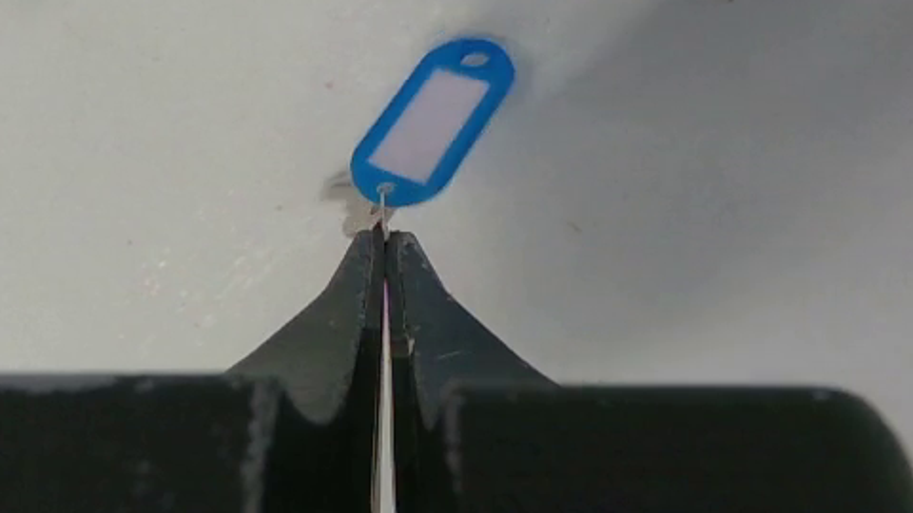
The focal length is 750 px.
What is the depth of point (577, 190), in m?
0.175
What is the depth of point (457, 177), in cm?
18.5
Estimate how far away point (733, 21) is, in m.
0.152
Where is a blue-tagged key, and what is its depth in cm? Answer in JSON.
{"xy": [432, 122], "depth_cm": 17.9}
